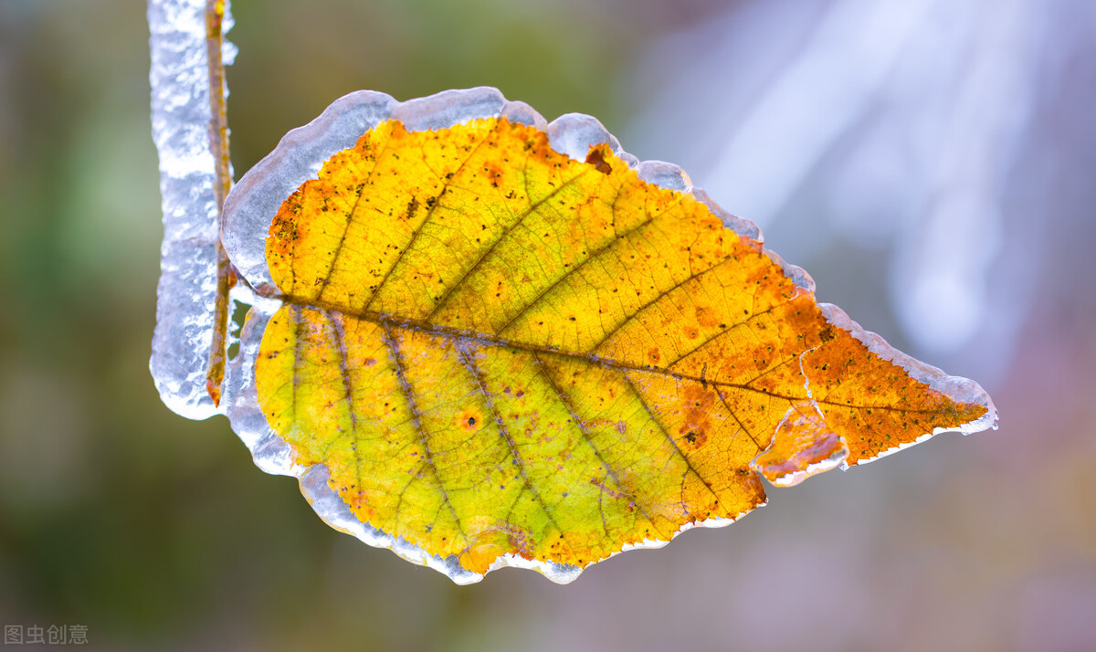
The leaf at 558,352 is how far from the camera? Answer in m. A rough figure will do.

0.08

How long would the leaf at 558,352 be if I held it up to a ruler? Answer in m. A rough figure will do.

0.07

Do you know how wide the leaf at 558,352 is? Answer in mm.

39

